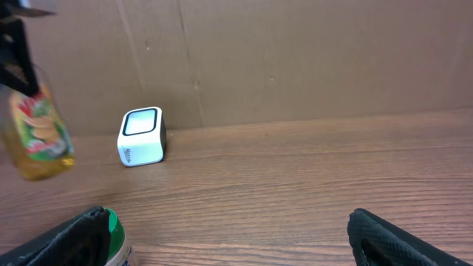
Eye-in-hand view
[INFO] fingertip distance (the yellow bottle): 293 millimetres
